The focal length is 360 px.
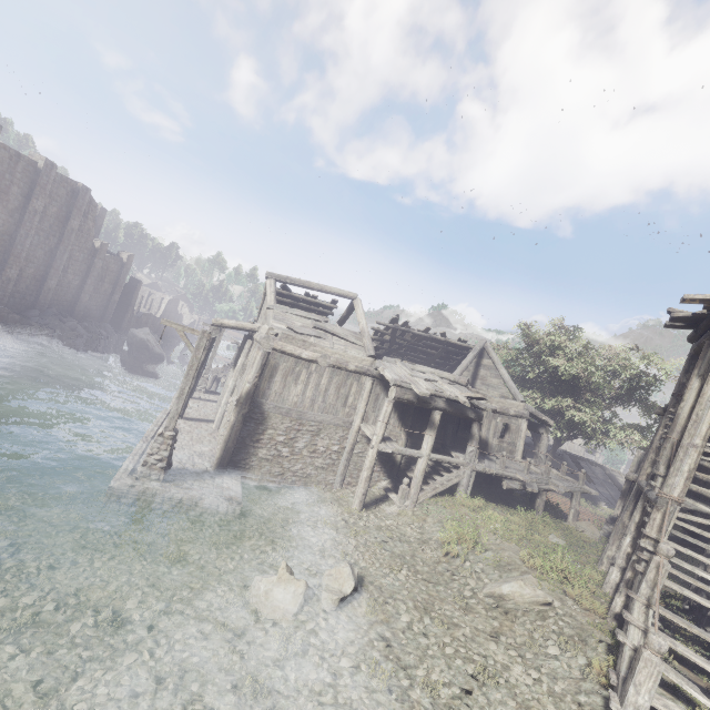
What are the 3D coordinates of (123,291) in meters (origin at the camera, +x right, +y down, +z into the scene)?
(-30.83, -8.50, 47.31)

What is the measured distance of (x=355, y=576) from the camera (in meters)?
8.96

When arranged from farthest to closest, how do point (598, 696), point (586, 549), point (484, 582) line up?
point (586, 549), point (484, 582), point (598, 696)

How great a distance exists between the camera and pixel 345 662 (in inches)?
267

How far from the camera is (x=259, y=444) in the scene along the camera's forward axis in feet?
47.9

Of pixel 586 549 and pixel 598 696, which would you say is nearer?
pixel 598 696

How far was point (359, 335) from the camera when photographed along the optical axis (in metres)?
17.8

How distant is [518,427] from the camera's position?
1922cm

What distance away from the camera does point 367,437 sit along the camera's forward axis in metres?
16.2

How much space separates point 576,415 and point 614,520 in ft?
21.1

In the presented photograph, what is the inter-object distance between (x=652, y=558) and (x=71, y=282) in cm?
4662

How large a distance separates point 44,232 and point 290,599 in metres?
38.0

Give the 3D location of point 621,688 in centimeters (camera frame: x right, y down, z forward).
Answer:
(459, 573, 611)

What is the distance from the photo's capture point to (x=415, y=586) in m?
9.59

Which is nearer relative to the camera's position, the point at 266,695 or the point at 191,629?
the point at 266,695

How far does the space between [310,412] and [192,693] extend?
9946 mm

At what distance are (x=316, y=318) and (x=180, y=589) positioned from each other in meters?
11.5

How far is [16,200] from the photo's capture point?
27.5 meters

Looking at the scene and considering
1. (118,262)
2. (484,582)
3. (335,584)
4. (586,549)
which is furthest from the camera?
(118,262)

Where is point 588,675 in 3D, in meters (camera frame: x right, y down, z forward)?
(4.59, 6.30, 6.98)

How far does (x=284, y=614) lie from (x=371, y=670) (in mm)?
2219

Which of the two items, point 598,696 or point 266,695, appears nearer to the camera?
point 266,695

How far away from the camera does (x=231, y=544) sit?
10.1m
